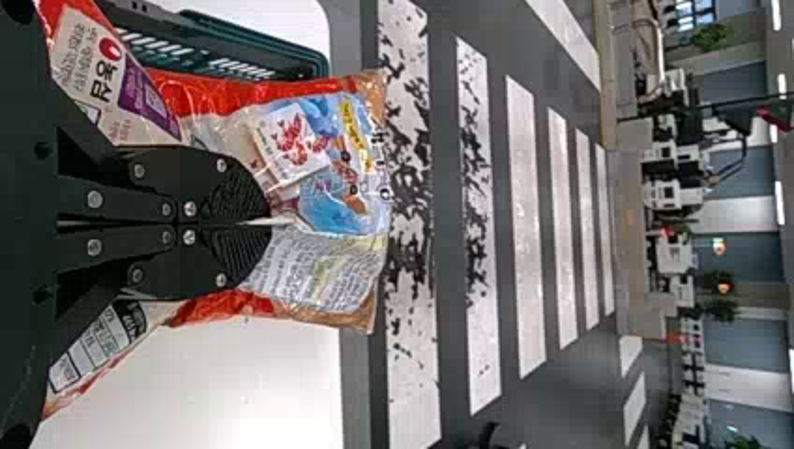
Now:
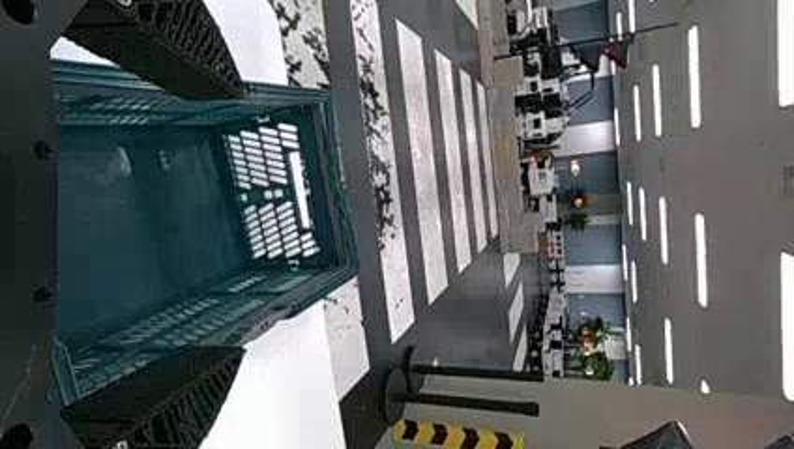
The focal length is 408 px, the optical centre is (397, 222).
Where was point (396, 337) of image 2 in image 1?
[476, 408]
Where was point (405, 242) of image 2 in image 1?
[497, 303]
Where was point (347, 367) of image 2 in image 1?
[412, 433]
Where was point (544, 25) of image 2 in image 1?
[680, 87]
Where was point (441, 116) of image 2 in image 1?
[550, 175]
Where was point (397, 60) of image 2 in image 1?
[505, 115]
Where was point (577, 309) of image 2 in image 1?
[723, 421]
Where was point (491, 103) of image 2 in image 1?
[612, 167]
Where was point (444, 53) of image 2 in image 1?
[559, 111]
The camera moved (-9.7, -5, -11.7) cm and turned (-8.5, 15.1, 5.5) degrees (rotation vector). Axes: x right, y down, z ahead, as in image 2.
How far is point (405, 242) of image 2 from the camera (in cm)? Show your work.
Same point in image 1: (497, 303)
Lens distortion: small
With the camera's turn undone = (497, 303) rotated by (8.5, -15.1, -5.5) degrees = (391, 235)
Disparity in x = 391 - 405 = -14 px
Pixels from centre = 391 - 397 = -6 px
Depth = (focal length * move right - pixels from centre * move ahead) / disparity = (408 * (-9.7) - (-6) * (-11.7)) / (-14) = (-3957.6 - 70.2) / (-14) = -4027.8 / (-14) = 287.7 cm
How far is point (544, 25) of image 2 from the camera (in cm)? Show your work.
Same point in image 1: (680, 87)
Lens distortion: small
With the camera's turn undone = (680, 87) rotated by (8.5, -15.1, -5.5) degrees = (539, 18)
Disparity in y = 18 - 25 = -7 px, too small to triangulate
Depth: about 806.4 cm
